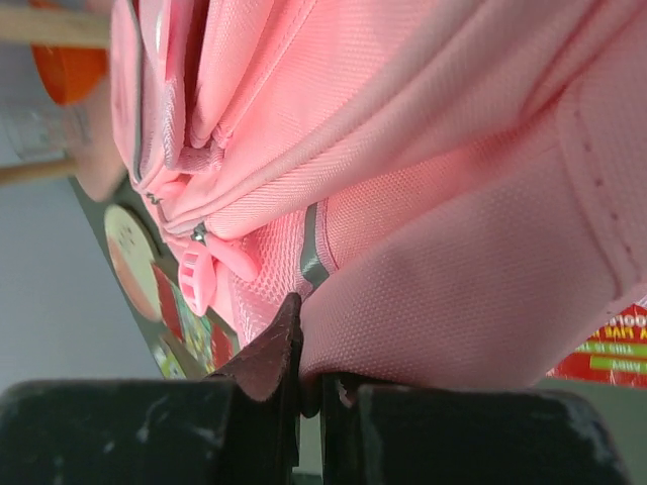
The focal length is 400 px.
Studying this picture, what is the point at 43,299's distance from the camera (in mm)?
787

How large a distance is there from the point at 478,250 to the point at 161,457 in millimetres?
77

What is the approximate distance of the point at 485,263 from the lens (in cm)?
8.9

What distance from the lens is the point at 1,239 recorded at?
78.4 cm

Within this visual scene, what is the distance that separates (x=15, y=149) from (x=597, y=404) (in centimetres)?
74.6

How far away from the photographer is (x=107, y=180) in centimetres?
61.4

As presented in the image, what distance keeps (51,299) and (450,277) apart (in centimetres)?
92.0

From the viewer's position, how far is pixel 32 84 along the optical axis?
538 millimetres

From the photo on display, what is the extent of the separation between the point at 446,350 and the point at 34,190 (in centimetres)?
101.5

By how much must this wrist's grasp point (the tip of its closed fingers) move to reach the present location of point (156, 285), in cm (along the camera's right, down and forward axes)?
(-26.1, 4.2, 47.5)

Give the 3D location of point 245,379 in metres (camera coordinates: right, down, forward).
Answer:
(-0.014, 0.025, 0.073)

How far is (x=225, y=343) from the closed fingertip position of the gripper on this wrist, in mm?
380

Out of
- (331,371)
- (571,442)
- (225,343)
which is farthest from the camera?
(225,343)

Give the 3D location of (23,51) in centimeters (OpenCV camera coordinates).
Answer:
(-38.9, -25.3, 50.9)

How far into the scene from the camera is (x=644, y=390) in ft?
0.688

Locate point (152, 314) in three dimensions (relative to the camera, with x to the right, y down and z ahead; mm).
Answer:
(-308, 124, 709)

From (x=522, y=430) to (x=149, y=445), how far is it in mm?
30

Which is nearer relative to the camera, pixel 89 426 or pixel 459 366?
pixel 89 426

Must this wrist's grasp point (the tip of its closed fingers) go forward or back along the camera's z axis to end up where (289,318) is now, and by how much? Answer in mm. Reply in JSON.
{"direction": "back", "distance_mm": 36}

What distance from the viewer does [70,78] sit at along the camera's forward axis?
17.76 inches

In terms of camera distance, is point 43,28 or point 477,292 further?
point 43,28

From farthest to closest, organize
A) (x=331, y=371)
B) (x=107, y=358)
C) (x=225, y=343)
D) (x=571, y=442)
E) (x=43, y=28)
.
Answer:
(x=107, y=358), (x=225, y=343), (x=43, y=28), (x=331, y=371), (x=571, y=442)

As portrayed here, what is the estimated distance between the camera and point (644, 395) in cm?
21.0

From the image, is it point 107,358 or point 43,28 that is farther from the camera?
point 107,358

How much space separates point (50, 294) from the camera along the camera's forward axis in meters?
0.796

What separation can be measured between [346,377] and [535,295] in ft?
0.154

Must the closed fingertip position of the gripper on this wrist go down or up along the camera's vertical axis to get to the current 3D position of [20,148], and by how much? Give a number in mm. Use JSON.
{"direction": "up", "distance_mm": 166}
